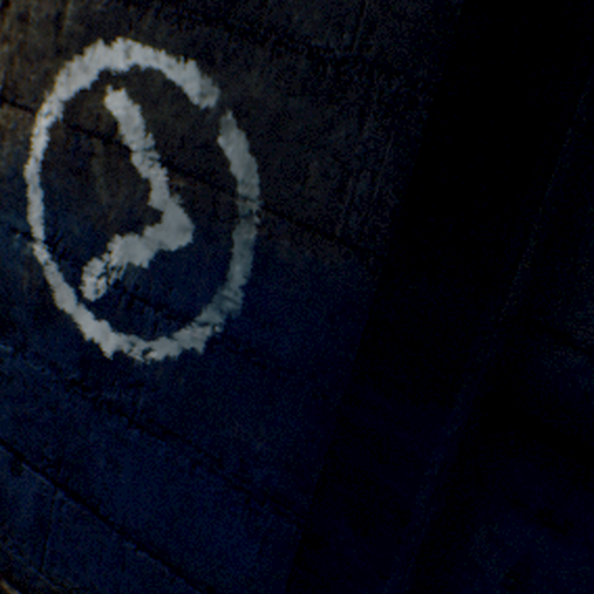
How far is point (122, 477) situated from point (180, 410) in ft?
1.03

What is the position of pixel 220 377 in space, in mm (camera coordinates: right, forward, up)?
(-170, 1670, -202)

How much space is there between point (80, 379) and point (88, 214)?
451 millimetres

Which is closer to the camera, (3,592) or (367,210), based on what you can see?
(367,210)

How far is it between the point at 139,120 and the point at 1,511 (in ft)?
4.33

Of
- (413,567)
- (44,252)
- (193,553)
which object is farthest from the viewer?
(44,252)

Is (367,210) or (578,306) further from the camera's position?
(367,210)

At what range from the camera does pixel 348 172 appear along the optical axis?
142 cm

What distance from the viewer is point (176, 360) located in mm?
1756

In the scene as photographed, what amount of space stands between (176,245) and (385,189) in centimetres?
59

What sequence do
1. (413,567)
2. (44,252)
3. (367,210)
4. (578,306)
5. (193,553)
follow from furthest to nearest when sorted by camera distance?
(44,252) > (193,553) > (367,210) > (413,567) > (578,306)

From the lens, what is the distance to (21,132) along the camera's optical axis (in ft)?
6.76

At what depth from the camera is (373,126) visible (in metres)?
1.38

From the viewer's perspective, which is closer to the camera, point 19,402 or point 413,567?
point 413,567

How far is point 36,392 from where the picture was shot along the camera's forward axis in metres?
2.11

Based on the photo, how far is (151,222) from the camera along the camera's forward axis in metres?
1.78

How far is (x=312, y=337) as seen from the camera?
150cm

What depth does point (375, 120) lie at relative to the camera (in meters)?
1.38

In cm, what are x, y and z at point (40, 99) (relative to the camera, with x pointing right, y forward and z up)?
(-65, 200, 51)

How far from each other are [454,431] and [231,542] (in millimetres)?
863

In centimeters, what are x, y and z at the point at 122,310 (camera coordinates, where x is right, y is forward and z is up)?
(-43, 186, -5)

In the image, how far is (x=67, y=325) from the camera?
200 cm

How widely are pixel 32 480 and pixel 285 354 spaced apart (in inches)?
41.6
